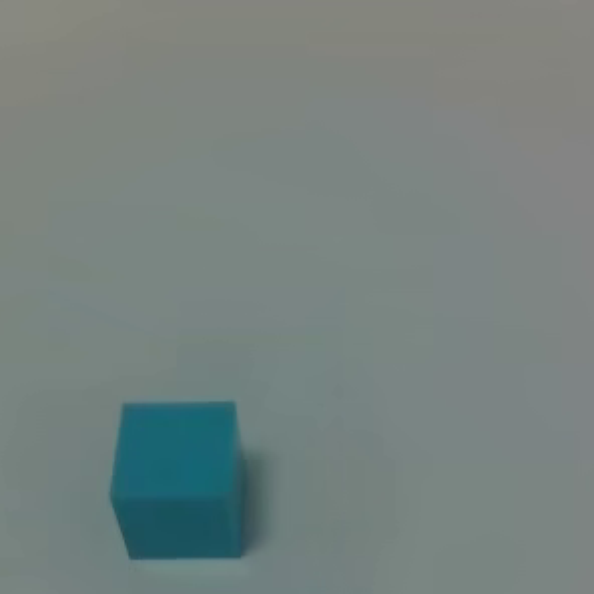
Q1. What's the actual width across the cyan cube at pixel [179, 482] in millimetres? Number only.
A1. 44

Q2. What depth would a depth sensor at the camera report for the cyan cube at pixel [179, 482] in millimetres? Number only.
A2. 404

